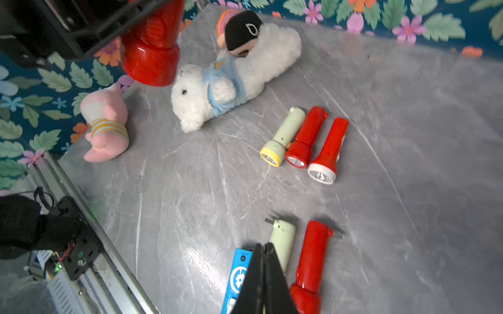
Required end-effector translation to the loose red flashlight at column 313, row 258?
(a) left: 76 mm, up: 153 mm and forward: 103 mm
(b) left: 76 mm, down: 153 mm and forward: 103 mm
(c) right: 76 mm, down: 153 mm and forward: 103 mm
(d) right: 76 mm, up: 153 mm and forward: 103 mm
(c) right: 76 mm, down: 153 mm and forward: 103 mm
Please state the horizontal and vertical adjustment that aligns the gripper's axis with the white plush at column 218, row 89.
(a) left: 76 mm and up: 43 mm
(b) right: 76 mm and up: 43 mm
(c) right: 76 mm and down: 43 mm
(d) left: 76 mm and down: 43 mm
(a) left: 76 mm and up: 43 mm
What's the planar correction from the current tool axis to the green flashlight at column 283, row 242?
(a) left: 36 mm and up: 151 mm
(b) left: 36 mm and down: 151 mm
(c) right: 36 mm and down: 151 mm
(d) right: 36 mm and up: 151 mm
(c) right: 36 mm and down: 151 mm
